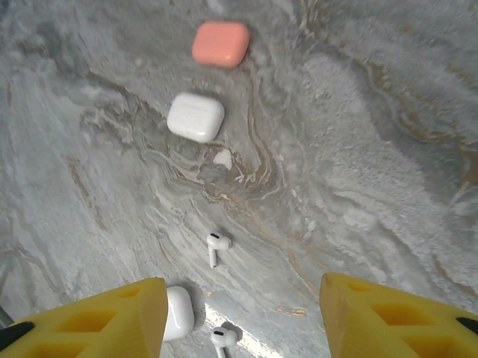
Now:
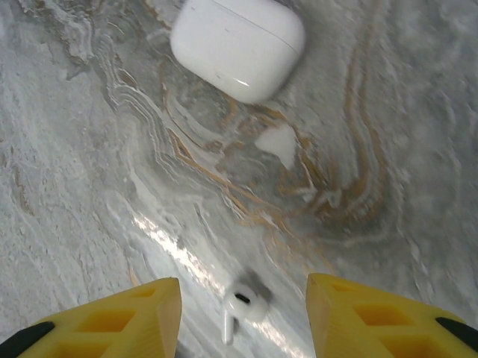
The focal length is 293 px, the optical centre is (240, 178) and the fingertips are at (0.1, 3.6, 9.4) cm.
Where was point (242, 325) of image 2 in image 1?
[221, 257]
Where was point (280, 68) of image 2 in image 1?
[214, 123]
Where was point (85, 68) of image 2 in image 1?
[130, 147]
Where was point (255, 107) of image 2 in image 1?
[210, 144]
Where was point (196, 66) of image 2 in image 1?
[178, 131]
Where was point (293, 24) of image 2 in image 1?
[216, 105]
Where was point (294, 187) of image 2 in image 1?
[234, 177]
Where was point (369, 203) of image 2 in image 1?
[268, 175]
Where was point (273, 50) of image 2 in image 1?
[209, 116]
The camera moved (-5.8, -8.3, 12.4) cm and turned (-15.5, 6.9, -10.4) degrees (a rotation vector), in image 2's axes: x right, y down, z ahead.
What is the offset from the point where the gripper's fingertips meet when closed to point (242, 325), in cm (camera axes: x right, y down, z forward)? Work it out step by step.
Match in image 1: (221, 257)
Lens distortion: small
Without the rotation = (221, 257) rotated by (15.5, -6.9, 10.4) degrees = (180, 169)
Shift in y = 169 − 325 = -156 px
Pixels from centre = 169 − 178 = -9 px
Depth = (focal length × move down − pixels from centre × move ahead) ÷ shift = (293 × (-8.3) − (-9) × 12.4) ÷ (-156) = (-2431.9 − (-111.6)) ÷ (-156) = -2320.3 ÷ (-156) = 14.9 cm
Right of the camera = (x − centre x) × depth ÷ focal length = (242 − 240) × 14.9 ÷ 293 = 0.1 cm
Down from the camera = (y − centre y) × depth ÷ focal length = (325 − 178) × 14.9 ÷ 293 = 7.5 cm
From the fingertips = (right, down, depth) − fingertips = (0.1, 7.5, 14.9) − (0.1, 3.6, 9.4) = (0.0, 3.9, 5.5) cm
Between the fingers? no
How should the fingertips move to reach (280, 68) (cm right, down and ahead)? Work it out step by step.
Match in image 1: (214, 123)
Lens distortion: small
Without the rotation = (214, 123) rotated by (15.5, -6.9, 10.4) degrees = (193, 25)
Shift in x = 193 − 280 = -87 px
Pixels from centre = 193 − 240 = -47 px
Depth = (focal length × move right − pixels from centre × move ahead) ÷ shift = (293 × (-5.8) − (-47) × 12.4) ÷ (-87) = (-1699.4 − (-582.8)) ÷ (-87) = -1116.6 ÷ (-87) = 12.8 cm
Right of the camera = (x − centre x) × depth ÷ focal length = (280 − 240) × 12.8 ÷ 293 = 1.7 cm
Down from the camera = (y − centre y) × depth ÷ focal length = (68 − 178) × 12.8 ÷ 293 = -4.8 cm
From the fingertips = (right, down, depth) − fingertips = (1.7, -4.8, 12.8) − (0.1, 3.6, 9.4) = (1.6, -8.4, 3.4) cm
Between the fingers? no
